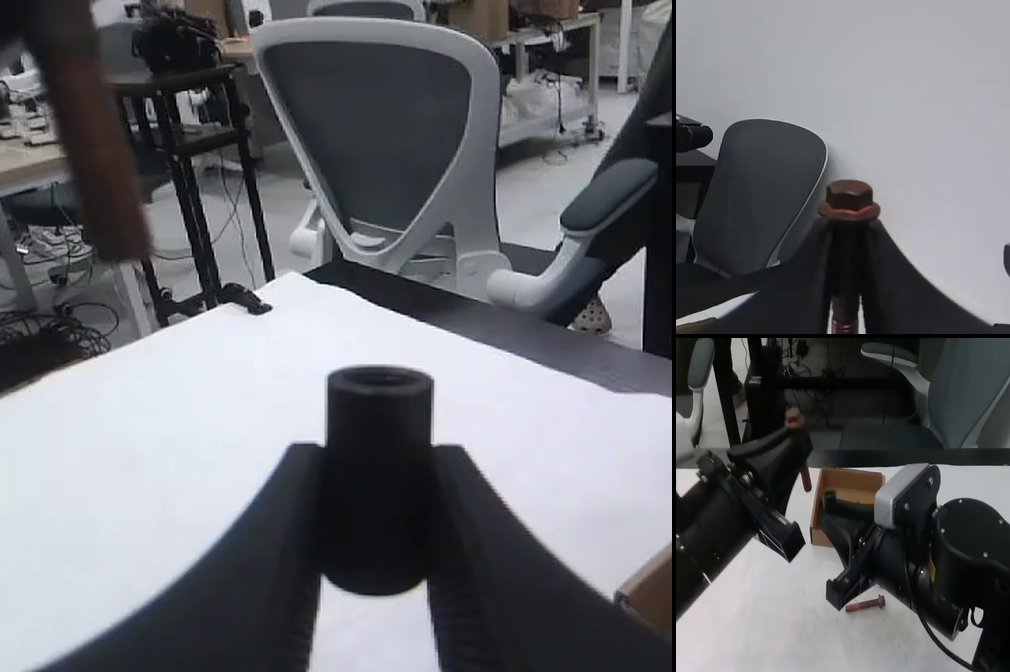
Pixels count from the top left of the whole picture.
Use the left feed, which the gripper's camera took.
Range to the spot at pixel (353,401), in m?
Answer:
0.106
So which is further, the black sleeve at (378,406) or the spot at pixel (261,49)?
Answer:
spot at pixel (261,49)
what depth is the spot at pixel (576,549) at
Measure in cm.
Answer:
38.8
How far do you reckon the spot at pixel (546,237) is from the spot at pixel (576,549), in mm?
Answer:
2429
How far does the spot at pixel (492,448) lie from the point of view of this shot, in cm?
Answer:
47.8
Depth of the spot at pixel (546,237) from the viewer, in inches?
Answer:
104.6
